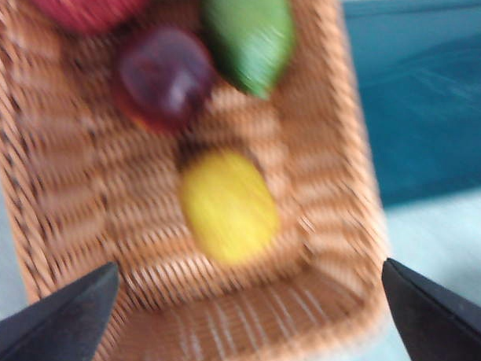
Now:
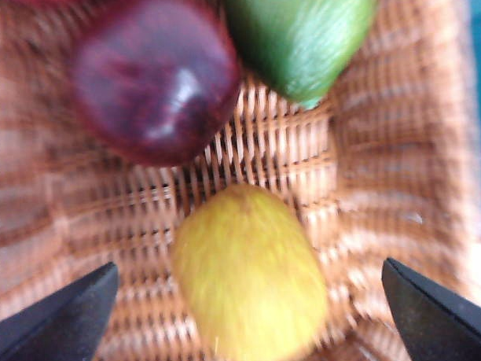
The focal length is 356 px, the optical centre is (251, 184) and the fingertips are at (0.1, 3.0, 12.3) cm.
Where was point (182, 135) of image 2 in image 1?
[185, 109]
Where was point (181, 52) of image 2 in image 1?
[183, 59]
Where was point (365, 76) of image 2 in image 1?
[296, 80]
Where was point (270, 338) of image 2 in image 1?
[243, 237]
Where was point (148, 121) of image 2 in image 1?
[165, 98]
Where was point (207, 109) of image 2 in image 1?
[199, 93]
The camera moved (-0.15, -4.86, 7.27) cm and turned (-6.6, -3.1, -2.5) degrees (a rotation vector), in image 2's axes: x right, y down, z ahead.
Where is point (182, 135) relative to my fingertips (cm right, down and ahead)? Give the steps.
Same point in image 1: (185, 109)
Lens distortion: small
With the camera's turn undone = (185, 109) rotated by (6.6, 3.1, 2.5) degrees = (207, 63)
Shift in y = 63 - 135 = -72 px
Pixels from centre = 63 - 184 = -121 px
Depth = (focal length × move down - pixels from centre × move ahead) / shift = (356 × (-4.86) - (-121) × 7.27) / (-72) = (-1730.16 - (-879.67)) / (-72) = -850.49 / (-72) = 11.8 cm
Right of the camera = (x - centre x) × depth / focal length = (182 - 251) × 11.8 / 356 = -2.3 cm
Down from the camera = (y - centre y) × depth / focal length = (135 - 184) × 11.8 / 356 = -1.6 cm
Offset = (right, down, depth) - fingertips = (-2.3, -1.6, 11.8) - (0.1, 3.0, 12.3) = (-2.4, -4.6, -0.5) cm
Between the fingers? no
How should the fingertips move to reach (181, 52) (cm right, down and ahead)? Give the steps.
Same point in image 1: (183, 59)
Lens distortion: small
With the camera's turn undone = (183, 59) rotated by (6.6, 3.1, 2.5) degrees = (207, 10)
Shift in y = 10 - 52 = -42 px
Pixels from centre = 10 - 184 = -174 px
Depth = (focal length × move down - pixels from centre × move ahead) / shift = (356 × (-4.86) - (-174) × 7.27) / (-42) = (-1730.16 - (-1264.98)) / (-42) = -465.18 / (-42) = 11.1 cm
Right of the camera = (x - centre x) × depth / focal length = (181 - 251) × 11.1 / 356 = -2.2 cm
Down from the camera = (y - centre y) × depth / focal length = (52 - 184) × 11.1 / 356 = -4.1 cm
Offset = (right, down, depth) - fingertips = (-2.2, -4.1, 11.1) - (0.1, 3.0, 12.3) = (-2.3, -7.1, -1.2) cm
Between the fingers? no
